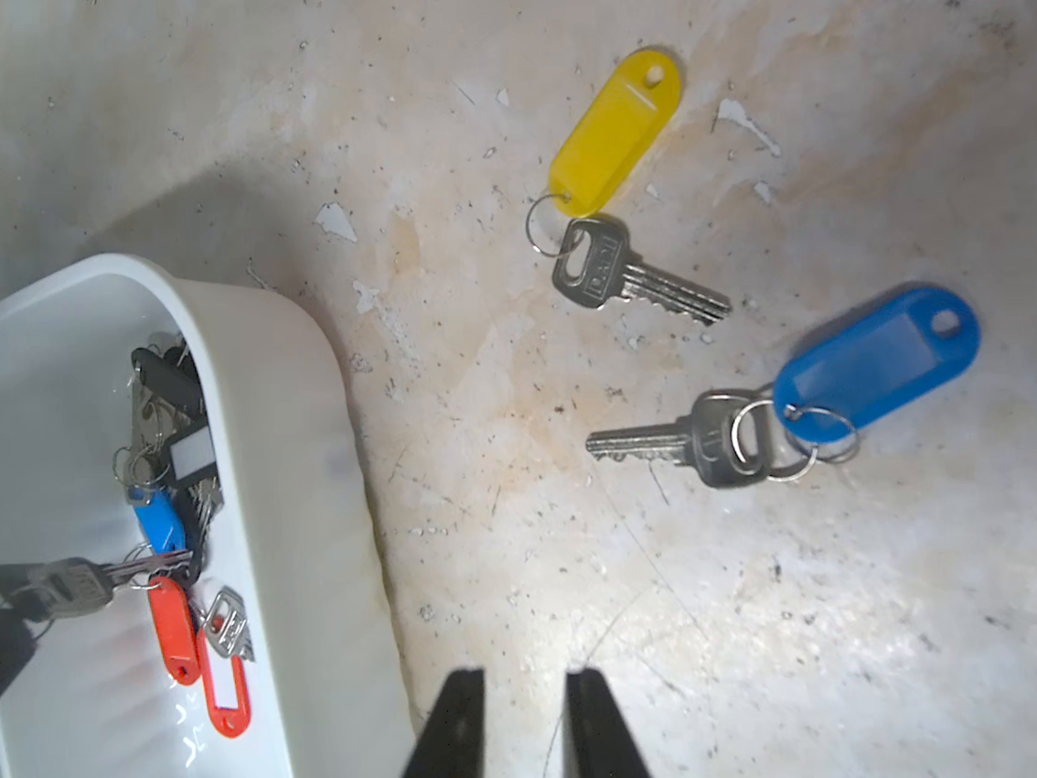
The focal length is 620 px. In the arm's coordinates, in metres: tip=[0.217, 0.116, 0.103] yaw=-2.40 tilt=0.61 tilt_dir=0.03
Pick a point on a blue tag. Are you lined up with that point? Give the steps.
Blue tag: pixel (871, 369)
Spot straight below the gripper: (656, 519)
Error right in the picture ≈ 0.051 m
Error up in the picture ≈ 0.044 m
Picture right, in the arm's axes = (cos(yaw), sin(yaw)) = (cos(-2.40), sin(-2.40)) = (-0.737, -0.675)
Picture up, in the arm's axes = (-sin(yaw), cos(yaw)) = (0.675, -0.737)
Move = error right · picture right + error up · picture up = 0.051 · (-0.737, -0.675) + 0.044 · (0.675, -0.737) = (-0.008, -0.067) m
New position = tip + move = (0.217, 0.116) + (-0.008, -0.067) = (0.209, 0.049) m
Distance to move = √((-0.008)² + (-0.067)²) = 0.067 m
Lined up (within 0.02 m)? 0.067 ≥ 0.02, so no
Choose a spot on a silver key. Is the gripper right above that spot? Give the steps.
Silver key: pixel (689, 441)
Spot straight below the gripper: (656, 519)
Error right in the picture ≈ 0.009 m
Error up in the picture ≈ 0.023 m
Picture right, in the arm's axes = (cos(yaw), sin(yaw)) = (cos(-2.40), sin(-2.40)) = (-0.737, -0.675)
Picture up, in the arm's axes = (-sin(yaw), cos(yaw)) = (0.675, -0.737)
Move = error right · picture right + error up · picture up = 0.009 · (-0.737, -0.675) + 0.023 · (0.675, -0.737) = (0.009, -0.023) m
New position = tip + move = (0.217, 0.116) + (0.009, -0.023) = (0.226, 0.093) m
Distance to move = √(0.009² + (-0.023)²) = 0.025 m
Lined up (within 0.02 m)? 0.025 ≥ 0.02, so no
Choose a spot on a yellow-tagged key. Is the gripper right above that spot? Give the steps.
Yellow-tagged key: pixel (634, 105)
Spot straight below the gripper: (656, 519)
Error right in the picture ≈ -0.009 m
Error up in the picture ≈ 0.110 m
Picture right, in the arm's axes = (cos(yaw), sin(yaw)) = (cos(-2.40), sin(-2.40)) = (-0.737, -0.675)
Picture up, in the arm's axes = (-sin(yaw), cos(yaw)) = (0.675, -0.737)
Move = error right · picture right + error up · picture up = -0.009 · (-0.737, -0.675) + 0.110 · (0.675, -0.737) = (0.081, -0.075) m
New position = tip + move = (0.217, 0.116) + (0.081, -0.075) = (0.298, 0.041) m
Distance to move = √(0.081² + (-0.075)²) = 0.110 m
Lined up (within 0.02 m)? 0.110 ≥ 0.02, so no
